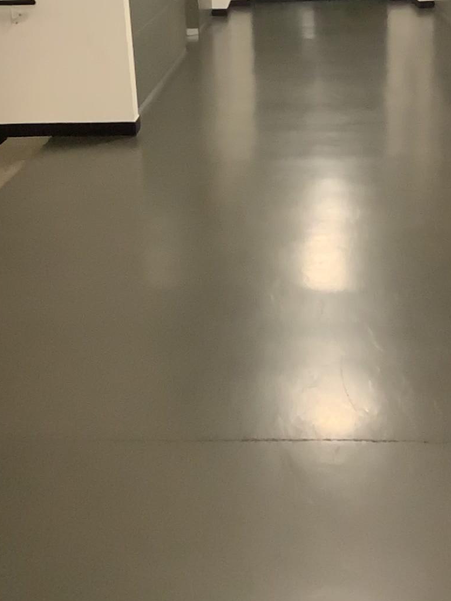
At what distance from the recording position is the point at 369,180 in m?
4.90

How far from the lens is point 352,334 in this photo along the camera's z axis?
331 cm

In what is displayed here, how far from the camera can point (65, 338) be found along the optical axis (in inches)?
133

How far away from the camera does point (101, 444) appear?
275 centimetres

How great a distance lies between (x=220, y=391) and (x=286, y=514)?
654 millimetres

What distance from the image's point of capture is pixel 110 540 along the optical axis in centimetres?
236

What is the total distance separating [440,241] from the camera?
13.3 ft

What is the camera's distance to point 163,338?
334 cm

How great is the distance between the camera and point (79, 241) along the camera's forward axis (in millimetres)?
4254

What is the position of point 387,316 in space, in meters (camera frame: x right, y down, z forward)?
(0.59, 0.06, 3.42)

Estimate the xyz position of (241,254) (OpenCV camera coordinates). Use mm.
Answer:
(73, -197, 4030)

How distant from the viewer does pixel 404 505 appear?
7.92ft

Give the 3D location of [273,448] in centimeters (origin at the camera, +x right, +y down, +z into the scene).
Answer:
(14, 42, 268)
